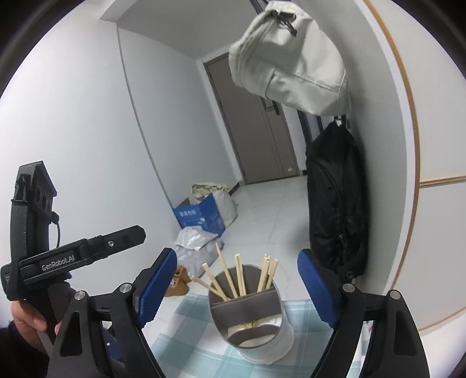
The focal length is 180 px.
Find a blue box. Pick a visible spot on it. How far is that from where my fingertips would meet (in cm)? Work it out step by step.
Where the fingertips would meet: at (239, 251), depth ≈ 12.9 cm
Blue box: at (204, 214), depth ≈ 140.4 cm
Forward = object depth − fingertip depth = 140.4 − 12.9 = 127.5 cm
Right of the fingertips ≈ -26.7 cm
Down from the fingertips ≈ 6.4 cm
Distance = √(forward² + right² + down²) = √(127.5² + (-26.7)² + 6.4²) = 130.4 cm
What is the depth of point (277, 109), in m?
2.073
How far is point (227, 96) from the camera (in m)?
2.215
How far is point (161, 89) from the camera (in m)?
1.433
